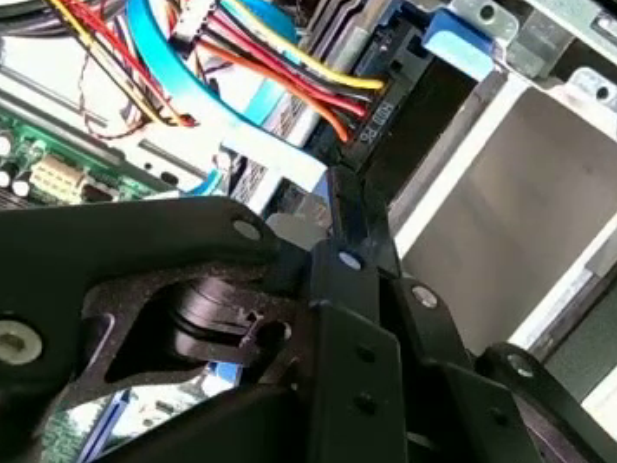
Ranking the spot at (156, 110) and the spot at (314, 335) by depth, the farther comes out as the spot at (156, 110).
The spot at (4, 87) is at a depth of 310 mm.
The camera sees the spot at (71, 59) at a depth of 308 mm.
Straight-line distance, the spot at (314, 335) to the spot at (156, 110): 176 mm.
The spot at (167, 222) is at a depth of 103 mm.
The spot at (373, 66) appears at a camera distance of 173 mm.
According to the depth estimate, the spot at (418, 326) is 117 mm from the camera.
